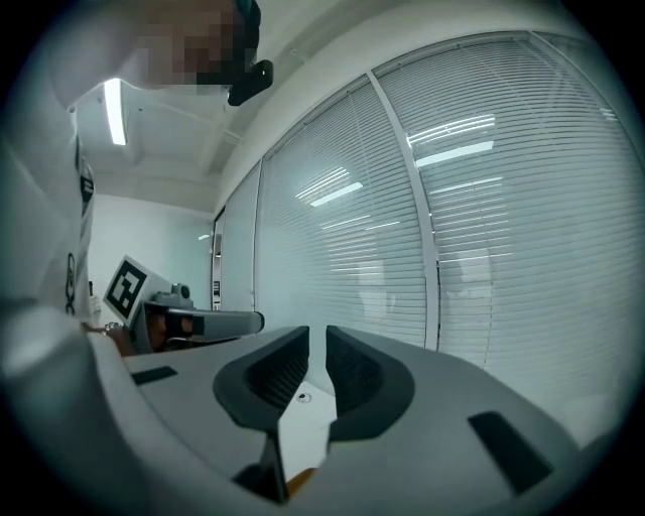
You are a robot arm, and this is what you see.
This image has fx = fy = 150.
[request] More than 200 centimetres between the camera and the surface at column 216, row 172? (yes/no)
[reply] Yes.
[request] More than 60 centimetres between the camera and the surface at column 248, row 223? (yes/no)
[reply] Yes.
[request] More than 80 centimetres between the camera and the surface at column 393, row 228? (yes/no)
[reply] No.
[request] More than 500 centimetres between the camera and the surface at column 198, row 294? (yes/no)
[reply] No.
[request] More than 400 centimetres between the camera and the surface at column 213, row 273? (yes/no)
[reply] No.
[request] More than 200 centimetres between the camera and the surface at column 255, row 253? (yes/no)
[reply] No.
